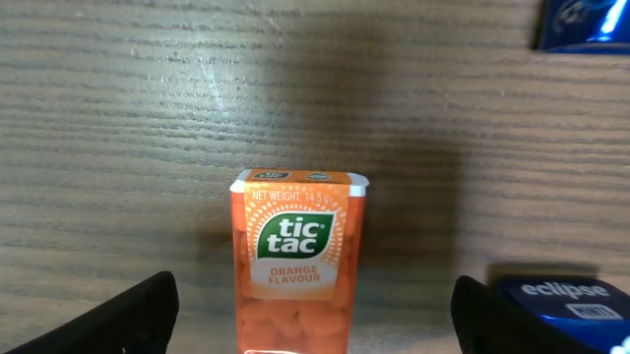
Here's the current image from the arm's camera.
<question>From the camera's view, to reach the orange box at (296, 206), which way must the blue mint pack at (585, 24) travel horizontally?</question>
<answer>Left</answer>
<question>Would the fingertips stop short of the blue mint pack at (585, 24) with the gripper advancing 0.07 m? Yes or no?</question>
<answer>No</answer>
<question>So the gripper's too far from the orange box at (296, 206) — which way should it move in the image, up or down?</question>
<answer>Up</answer>
